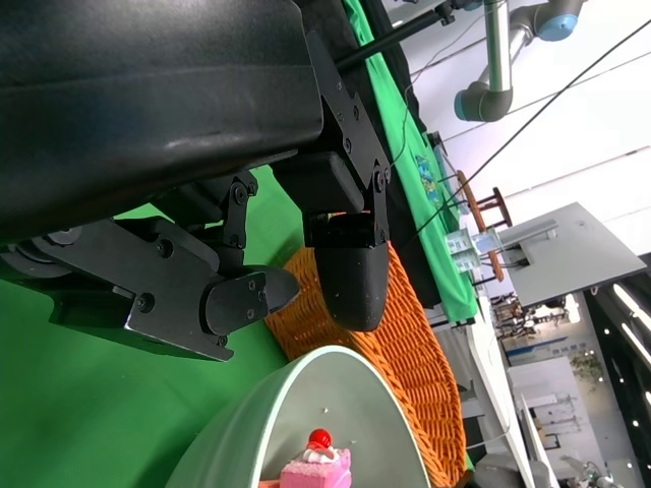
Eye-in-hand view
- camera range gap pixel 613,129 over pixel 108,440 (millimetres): 1561
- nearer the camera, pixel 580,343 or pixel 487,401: pixel 487,401
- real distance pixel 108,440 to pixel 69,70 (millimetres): 189
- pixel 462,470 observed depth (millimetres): 397
